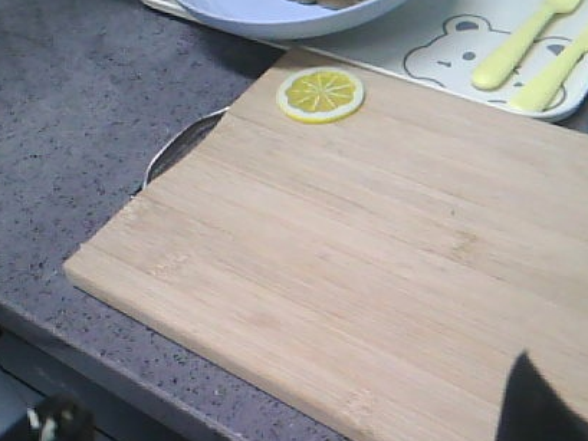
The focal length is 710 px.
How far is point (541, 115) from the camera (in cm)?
44.9
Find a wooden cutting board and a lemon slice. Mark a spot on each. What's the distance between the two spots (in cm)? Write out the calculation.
Wooden cutting board: at (368, 263), depth: about 37.9 cm
Lemon slice: at (317, 95), depth: about 47.2 cm
Gap in the image plane: about 11.2 cm
Depth gap = 47.2 - 37.9 = 9.3 cm
Straight-line distance = sqrt(gap in the image plane^2 + depth gap^2) = sqrt(11.2^2 + 9.3^2) = 14.6 cm
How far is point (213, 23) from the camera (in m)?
0.517
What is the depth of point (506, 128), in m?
0.439
